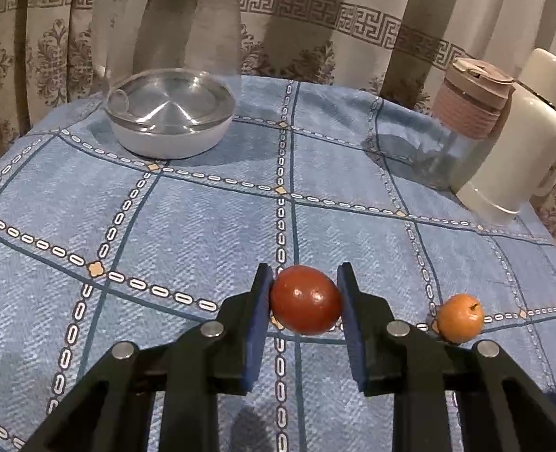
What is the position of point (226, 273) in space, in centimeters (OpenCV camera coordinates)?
(-3.6, 3.4, 20.6)

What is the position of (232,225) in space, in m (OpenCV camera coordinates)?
(-0.036, 0.000, 0.238)

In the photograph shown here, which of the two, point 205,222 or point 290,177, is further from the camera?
point 290,177

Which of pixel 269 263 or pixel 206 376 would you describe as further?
pixel 269 263

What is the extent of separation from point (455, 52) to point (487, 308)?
39.1cm

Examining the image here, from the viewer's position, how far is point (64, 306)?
5.82 inches

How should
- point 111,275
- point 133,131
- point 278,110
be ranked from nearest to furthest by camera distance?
point 111,275
point 133,131
point 278,110

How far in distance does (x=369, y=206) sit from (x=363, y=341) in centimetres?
23.6

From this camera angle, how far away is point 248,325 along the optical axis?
8.7 cm

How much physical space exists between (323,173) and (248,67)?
0.847 ft

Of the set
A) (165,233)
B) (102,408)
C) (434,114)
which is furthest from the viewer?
(434,114)

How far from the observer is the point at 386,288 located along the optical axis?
225 mm

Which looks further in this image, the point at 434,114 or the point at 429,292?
the point at 434,114

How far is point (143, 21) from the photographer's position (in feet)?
0.70

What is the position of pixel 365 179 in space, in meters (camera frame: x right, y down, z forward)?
(0.101, -0.053, 0.332)

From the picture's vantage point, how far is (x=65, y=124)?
26.1 cm

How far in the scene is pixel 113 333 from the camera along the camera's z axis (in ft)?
0.50

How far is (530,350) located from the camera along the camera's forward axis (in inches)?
7.67

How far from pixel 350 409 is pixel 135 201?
0.22 meters

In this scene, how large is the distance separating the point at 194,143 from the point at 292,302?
22.5cm

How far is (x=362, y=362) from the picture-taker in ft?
0.24

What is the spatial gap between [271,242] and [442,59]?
41.1cm

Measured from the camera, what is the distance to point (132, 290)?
176 mm
